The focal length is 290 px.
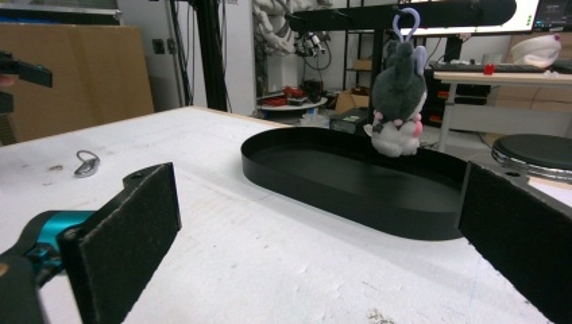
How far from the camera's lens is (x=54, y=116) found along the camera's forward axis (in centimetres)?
166.4

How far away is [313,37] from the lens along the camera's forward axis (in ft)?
9.996

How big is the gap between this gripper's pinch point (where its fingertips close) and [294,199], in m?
0.209

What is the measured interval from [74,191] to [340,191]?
31.1 cm

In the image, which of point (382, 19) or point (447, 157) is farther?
point (447, 157)

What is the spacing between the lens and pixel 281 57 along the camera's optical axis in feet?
10.413

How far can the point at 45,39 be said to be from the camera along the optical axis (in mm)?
1552

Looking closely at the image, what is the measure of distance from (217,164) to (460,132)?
8.623 feet

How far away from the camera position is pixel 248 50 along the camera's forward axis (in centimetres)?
267.4

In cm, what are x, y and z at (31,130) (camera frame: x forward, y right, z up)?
(159.1, -139.1, 17.0)

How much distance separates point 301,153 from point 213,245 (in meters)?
0.220

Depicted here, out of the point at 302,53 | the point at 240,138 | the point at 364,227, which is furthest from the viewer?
the point at 302,53

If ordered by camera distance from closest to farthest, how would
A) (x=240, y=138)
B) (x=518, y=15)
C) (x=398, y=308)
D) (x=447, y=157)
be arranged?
(x=398, y=308) → (x=447, y=157) → (x=240, y=138) → (x=518, y=15)

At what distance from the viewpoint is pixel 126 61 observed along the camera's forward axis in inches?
75.78

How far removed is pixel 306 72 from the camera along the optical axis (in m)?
3.561

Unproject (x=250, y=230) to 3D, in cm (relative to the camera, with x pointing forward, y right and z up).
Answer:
(27.2, -3.3, -6.4)

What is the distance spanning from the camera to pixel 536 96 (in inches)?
73.97

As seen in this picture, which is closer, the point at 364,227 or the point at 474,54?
the point at 364,227

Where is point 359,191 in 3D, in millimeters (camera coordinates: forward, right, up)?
(336, 84, -34)

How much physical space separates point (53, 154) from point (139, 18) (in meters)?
2.142

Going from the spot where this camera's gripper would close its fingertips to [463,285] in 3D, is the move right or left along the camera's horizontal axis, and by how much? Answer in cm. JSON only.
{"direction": "right", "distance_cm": 11.7}

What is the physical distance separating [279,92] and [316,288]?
3223mm

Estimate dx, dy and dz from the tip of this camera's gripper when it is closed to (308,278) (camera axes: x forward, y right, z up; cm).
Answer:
(10.3, 0.7, -8.0)

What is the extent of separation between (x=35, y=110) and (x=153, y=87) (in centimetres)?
91.5

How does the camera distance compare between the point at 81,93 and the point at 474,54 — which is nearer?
the point at 81,93

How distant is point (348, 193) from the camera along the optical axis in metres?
0.273

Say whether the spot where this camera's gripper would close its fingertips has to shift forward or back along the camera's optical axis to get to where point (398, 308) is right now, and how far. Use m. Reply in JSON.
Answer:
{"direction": "forward", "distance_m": 0.077}
